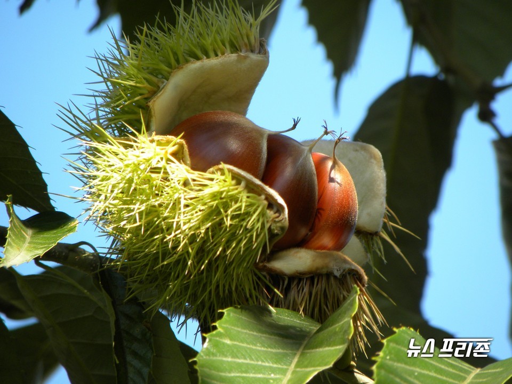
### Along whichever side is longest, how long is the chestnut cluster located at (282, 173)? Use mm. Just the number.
53

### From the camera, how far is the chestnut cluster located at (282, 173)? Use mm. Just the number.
232

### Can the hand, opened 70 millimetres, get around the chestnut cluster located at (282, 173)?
Yes.

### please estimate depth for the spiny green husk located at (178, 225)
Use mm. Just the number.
218

